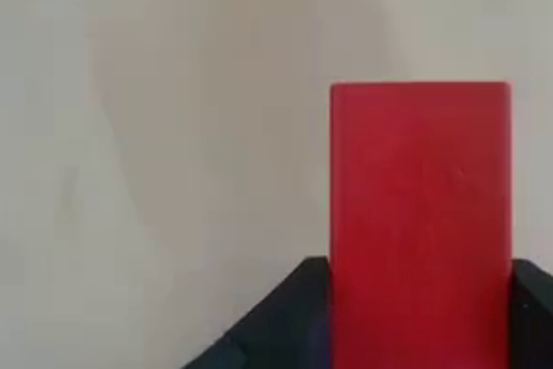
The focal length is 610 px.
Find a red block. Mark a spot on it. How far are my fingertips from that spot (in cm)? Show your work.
Where the fingertips would meet: at (410, 301), depth ≈ 10.9 cm
Red block: at (419, 131), depth ≈ 10.0 cm
Forward = object depth - fingertip depth = 10.0 - 10.9 = -0.9 cm
Right of the fingertips ≈ 0.1 cm
Down from the fingertips ≈ -3.0 cm
Straight-line distance = sqrt(forward^2 + right^2 + down^2) = sqrt((-0.9)^2 + 0.1^2 + (-3.0)^2) = 3.1 cm
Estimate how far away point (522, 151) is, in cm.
20.3
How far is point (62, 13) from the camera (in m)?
0.17
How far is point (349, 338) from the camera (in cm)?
9.8
